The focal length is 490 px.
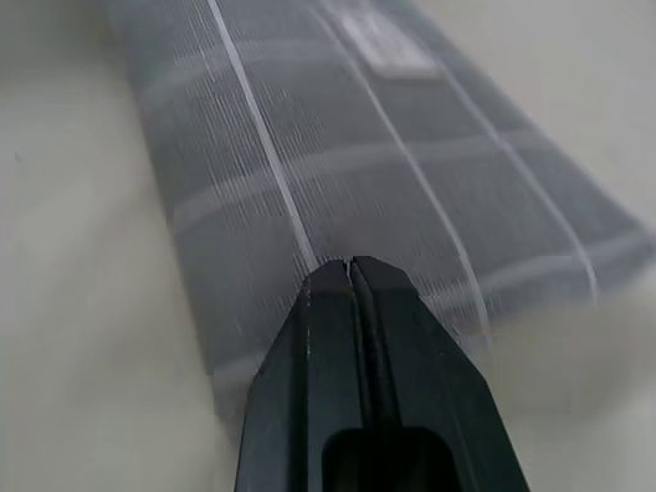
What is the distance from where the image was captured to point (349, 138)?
0.123 metres

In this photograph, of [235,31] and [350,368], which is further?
[235,31]

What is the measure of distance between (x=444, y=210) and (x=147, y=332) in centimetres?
7.8

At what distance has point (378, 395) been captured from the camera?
0.206 ft

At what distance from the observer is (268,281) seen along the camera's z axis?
99 mm

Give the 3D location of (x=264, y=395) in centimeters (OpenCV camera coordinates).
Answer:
(-0.8, 1.9, 6.3)

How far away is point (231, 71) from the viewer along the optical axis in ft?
0.411

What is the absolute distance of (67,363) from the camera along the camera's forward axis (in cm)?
11.7

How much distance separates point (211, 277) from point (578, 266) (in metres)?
0.087

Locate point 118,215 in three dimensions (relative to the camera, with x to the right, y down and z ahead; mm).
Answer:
(-60, -9, 139)

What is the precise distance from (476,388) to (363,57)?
0.369 feet

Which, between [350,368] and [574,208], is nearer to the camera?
[350,368]

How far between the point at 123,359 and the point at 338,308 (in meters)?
0.069

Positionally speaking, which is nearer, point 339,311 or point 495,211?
point 339,311

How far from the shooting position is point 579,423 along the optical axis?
125 millimetres

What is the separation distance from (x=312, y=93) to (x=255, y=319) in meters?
0.064

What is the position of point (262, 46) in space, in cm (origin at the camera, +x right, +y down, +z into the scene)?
(-1.8, -5.5, 13.4)

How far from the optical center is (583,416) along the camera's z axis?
0.413 feet

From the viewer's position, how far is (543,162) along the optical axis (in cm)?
14.3

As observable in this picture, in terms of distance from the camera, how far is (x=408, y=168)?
122 mm
